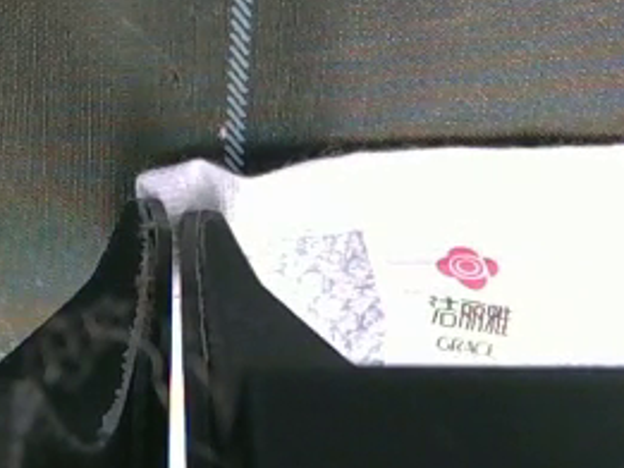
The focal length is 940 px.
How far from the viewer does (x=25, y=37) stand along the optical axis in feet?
0.44

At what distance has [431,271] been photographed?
6.42 inches

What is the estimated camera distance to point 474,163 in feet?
0.51

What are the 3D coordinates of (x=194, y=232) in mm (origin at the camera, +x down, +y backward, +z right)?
(0, -130, -16)

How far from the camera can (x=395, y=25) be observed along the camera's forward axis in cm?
14.5

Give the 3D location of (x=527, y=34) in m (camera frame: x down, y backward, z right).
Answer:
(-0.032, -0.149, 0.034)

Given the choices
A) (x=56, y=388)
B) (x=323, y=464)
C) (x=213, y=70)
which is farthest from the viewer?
(x=213, y=70)

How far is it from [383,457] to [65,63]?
0.12m

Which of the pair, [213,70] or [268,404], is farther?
[213,70]

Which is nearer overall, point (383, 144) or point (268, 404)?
point (268, 404)

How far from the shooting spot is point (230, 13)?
0.14 metres

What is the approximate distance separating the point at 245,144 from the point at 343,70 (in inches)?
0.76

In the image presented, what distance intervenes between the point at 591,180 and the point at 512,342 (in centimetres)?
3.1

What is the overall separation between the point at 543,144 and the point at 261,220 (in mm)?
48

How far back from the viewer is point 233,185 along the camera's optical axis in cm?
15.0

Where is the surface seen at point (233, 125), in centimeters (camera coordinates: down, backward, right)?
(-1.7, -14.7, -1.3)

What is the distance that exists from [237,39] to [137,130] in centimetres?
2.1

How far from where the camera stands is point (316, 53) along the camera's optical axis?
14.4 centimetres

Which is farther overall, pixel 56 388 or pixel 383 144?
pixel 383 144

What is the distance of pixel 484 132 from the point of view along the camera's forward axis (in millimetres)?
156

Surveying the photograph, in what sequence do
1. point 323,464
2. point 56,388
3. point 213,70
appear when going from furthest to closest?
point 213,70 > point 56,388 > point 323,464

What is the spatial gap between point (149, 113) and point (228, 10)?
2.0 centimetres

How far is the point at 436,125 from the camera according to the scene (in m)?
0.15
